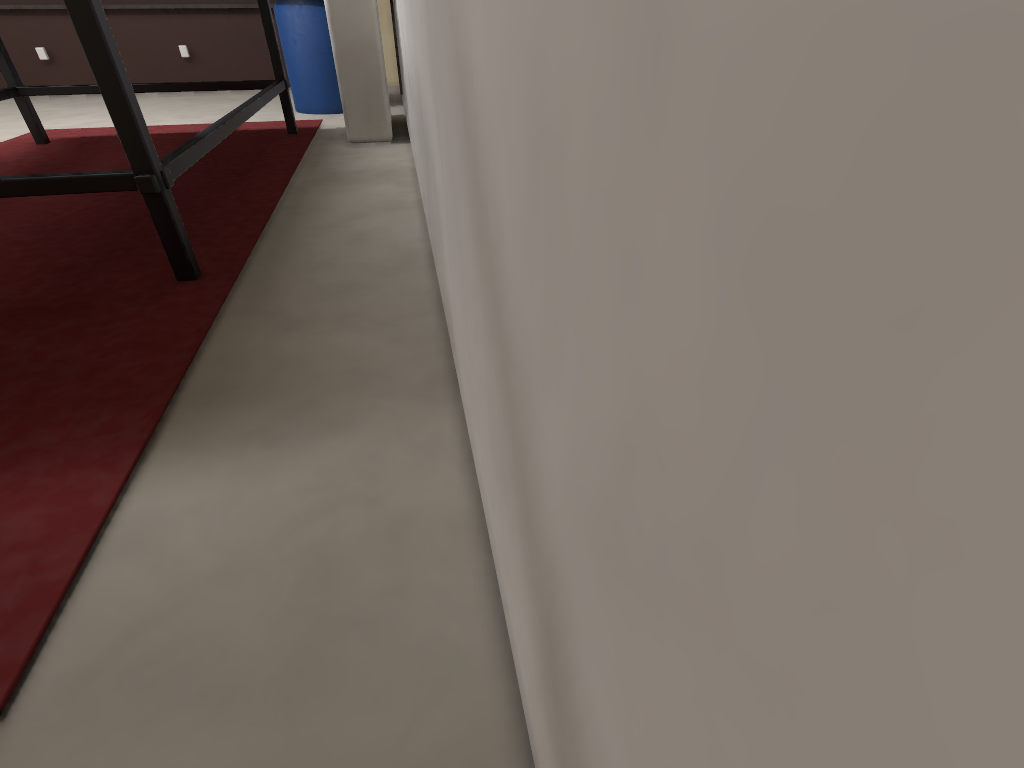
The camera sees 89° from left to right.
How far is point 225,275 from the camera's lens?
1670 millimetres

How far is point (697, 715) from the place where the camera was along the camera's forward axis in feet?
0.52

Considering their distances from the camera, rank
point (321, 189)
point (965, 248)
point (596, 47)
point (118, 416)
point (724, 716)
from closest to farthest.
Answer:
point (965, 248), point (724, 716), point (596, 47), point (118, 416), point (321, 189)

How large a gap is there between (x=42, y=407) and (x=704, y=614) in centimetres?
143.5

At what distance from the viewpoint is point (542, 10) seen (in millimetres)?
230

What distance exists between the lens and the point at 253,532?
2.838 ft

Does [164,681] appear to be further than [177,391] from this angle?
No

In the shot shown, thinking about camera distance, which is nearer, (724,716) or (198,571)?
(724,716)

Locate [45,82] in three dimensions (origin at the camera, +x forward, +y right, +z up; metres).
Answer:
(5.142, -4.568, 2.953)

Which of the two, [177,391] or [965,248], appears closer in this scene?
[965,248]

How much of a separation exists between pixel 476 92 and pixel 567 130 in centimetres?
27.1

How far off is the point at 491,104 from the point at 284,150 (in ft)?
10.79

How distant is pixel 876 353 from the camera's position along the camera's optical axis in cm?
8.1

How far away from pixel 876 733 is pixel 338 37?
3.70 metres

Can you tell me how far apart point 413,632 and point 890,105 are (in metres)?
0.78

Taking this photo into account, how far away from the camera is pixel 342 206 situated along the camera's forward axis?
2284 mm

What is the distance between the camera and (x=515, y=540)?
53.2 cm

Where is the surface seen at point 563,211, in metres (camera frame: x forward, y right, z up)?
(0.234, 0.023, 0.077)

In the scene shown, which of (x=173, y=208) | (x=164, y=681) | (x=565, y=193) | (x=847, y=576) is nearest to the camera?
(x=847, y=576)

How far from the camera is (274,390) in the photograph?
3.892 feet

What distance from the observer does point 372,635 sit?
28.44 inches

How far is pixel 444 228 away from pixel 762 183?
39.80 inches

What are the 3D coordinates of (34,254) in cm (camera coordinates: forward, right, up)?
(181.9, -165.4, 44.9)
